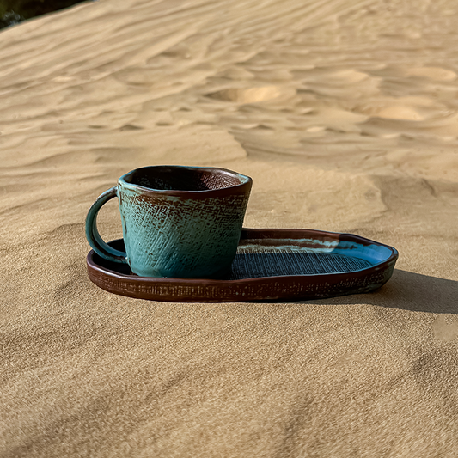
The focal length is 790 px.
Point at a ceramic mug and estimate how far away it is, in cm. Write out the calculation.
Location: (175, 221)
Edges: (86, 233), (244, 210)
Apparent size = sqrt((244 - 86)^2 + (233 - 210)^2) = 160 px
Actual size: about 10.5 cm
Depth = focal length * actual size / apparent size = 790 * 10.5 / 160 = 51.8 cm
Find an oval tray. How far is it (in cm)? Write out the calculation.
Location: (265, 270)
Edges: (94, 283), (396, 259)
Apparent size = sqrt((396 - 94)^2 + (283 - 259)^2) = 303 px
Actual size: about 20.7 cm
Depth = focal length * actual size / apparent size = 790 * 20.7 / 303 = 54.0 cm
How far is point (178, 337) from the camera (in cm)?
49.1
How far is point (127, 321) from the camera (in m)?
0.51
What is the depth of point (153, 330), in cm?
49.6
